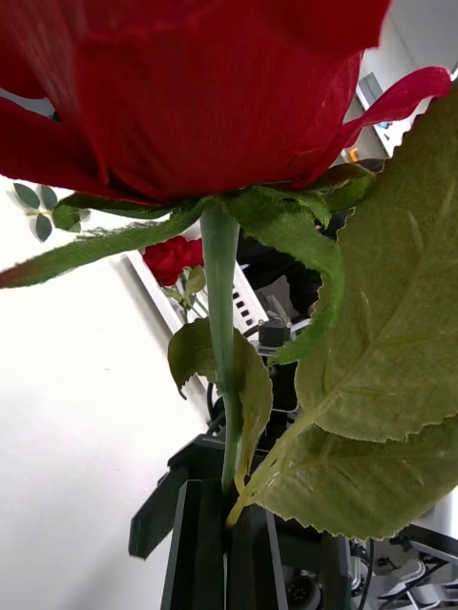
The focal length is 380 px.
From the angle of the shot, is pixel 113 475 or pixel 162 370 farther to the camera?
pixel 162 370

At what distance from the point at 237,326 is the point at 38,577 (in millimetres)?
653

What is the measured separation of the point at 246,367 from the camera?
0.337 ft

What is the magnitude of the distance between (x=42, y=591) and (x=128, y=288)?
446mm

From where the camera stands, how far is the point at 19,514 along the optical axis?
1.177 ft

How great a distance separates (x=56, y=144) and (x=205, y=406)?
2.258 feet

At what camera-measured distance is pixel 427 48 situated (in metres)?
3.06

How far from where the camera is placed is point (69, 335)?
51.0 centimetres

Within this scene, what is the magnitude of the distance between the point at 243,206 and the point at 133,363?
561mm

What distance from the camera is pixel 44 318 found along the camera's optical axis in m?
0.49

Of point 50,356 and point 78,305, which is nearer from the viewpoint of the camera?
point 50,356

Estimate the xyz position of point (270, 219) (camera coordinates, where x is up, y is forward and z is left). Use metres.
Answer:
(0.016, 0.070, -0.008)

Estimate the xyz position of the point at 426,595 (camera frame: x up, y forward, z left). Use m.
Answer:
(-1.434, 1.826, -0.981)

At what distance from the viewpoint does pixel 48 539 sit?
0.37 m

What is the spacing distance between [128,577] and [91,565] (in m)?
0.06

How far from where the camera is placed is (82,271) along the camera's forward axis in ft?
1.95

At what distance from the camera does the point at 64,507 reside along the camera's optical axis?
399mm

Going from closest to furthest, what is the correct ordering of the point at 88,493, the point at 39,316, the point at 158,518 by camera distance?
the point at 158,518 → the point at 88,493 → the point at 39,316

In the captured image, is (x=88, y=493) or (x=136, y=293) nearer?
(x=88, y=493)

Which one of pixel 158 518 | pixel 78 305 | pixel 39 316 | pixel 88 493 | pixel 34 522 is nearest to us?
pixel 158 518

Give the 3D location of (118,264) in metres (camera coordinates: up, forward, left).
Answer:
(0.075, 0.688, 0.199)

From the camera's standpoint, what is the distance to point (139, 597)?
0.43 m

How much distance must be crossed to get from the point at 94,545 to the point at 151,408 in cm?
20.8
